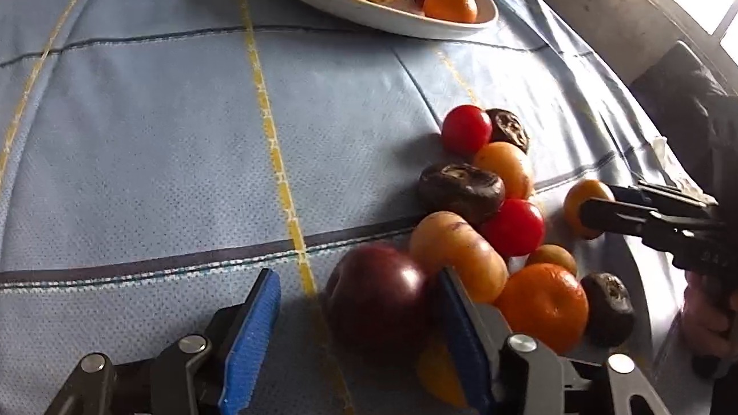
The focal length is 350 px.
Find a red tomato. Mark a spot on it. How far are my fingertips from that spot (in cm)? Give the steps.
Where the fingertips would meet: pixel (355, 282), depth ~ 13.1 cm
Red tomato: pixel (467, 123), depth ~ 19.4 cm
Forward = object depth - fingertip depth = 19.4 - 13.1 = 6.3 cm
Right of the fingertips ~ 6.5 cm
Down from the fingertips ~ -7.3 cm
Total distance = sqrt(forward**2 + right**2 + down**2) = sqrt(6.3**2 + 6.5**2 + (-7.3)**2) = 11.6 cm
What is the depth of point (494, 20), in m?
0.28
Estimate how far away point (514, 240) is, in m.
0.16
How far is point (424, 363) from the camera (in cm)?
11.6
